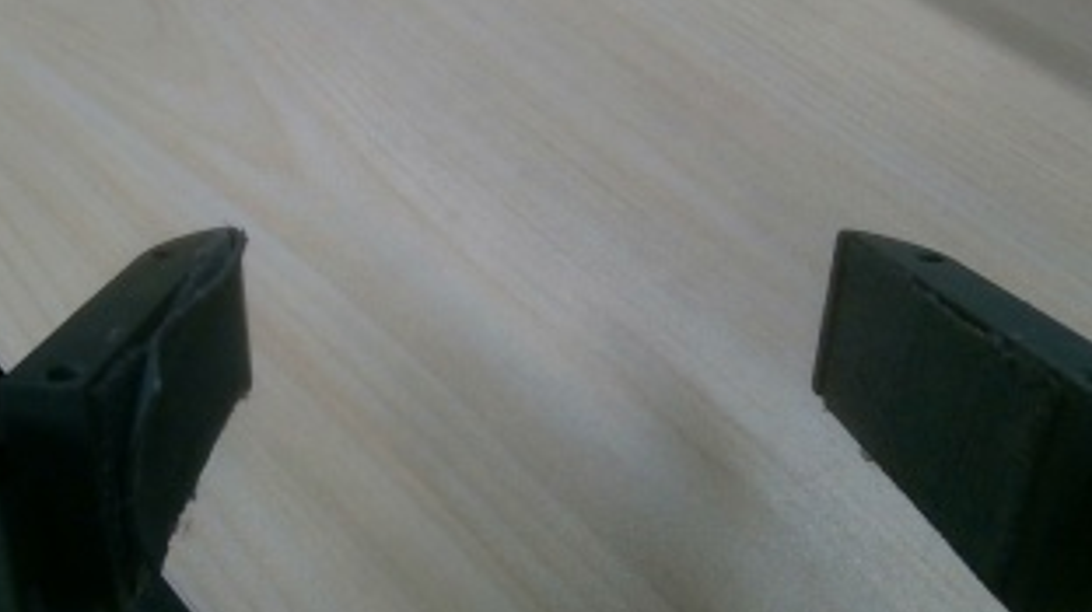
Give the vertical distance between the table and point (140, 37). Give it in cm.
Point (140, 37) is 0.0 centimetres above the table.
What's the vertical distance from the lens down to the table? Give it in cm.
The lens's height over the table is 13.1 centimetres.
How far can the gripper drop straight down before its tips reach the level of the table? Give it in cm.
The fingertips are 2.6 centimetres off the table.
